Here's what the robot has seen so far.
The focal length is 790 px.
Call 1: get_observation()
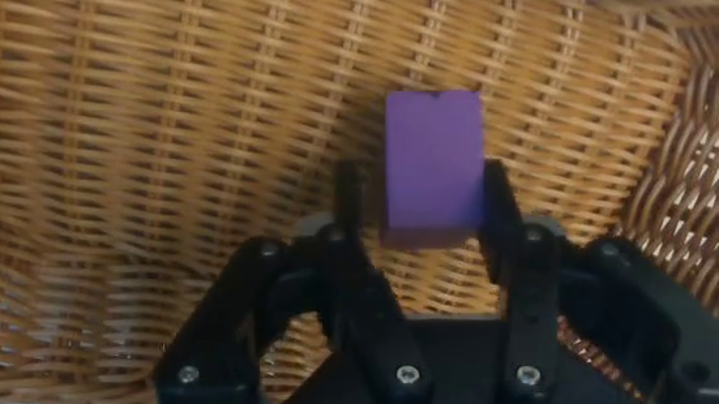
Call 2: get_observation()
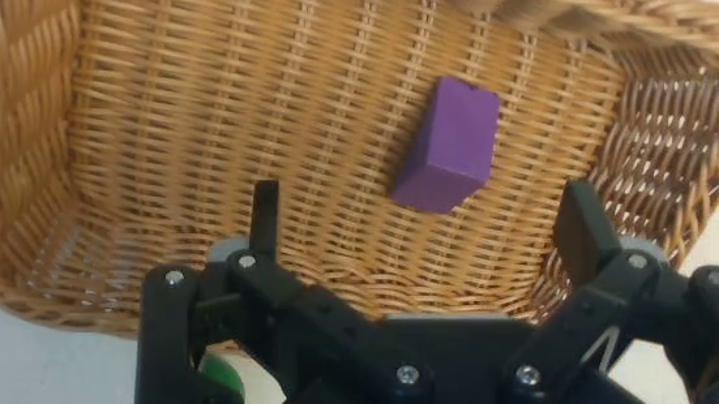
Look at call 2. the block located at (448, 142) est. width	1.4 inches
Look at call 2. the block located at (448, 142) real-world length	2.4 inches
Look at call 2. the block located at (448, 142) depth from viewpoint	13.2 inches
